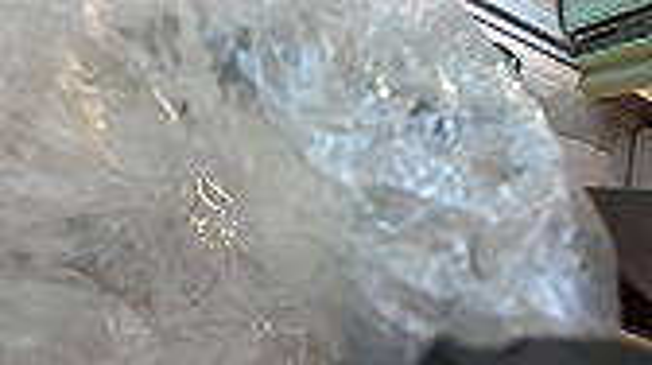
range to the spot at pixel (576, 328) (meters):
0.086
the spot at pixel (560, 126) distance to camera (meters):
1.075
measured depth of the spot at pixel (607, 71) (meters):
1.043
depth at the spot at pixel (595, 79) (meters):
1.068
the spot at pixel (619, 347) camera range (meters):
0.059
